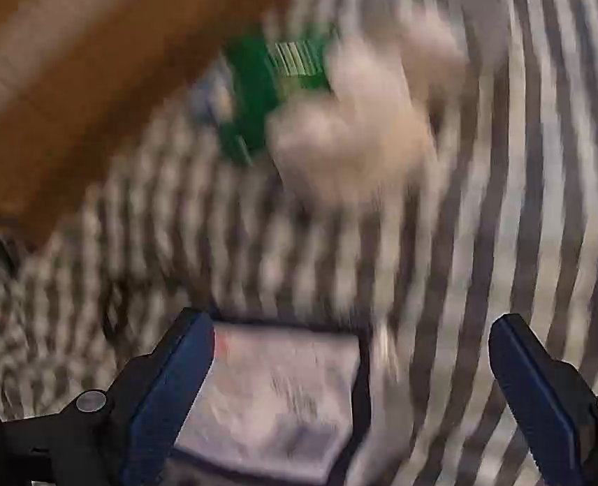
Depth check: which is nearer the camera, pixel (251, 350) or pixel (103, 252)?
That's pixel (251, 350).

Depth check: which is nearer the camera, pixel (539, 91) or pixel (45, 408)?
That's pixel (539, 91).

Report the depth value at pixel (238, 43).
About 20.6 centimetres from the camera.

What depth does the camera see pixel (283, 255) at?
It's roughly 20.9 centimetres from the lens.

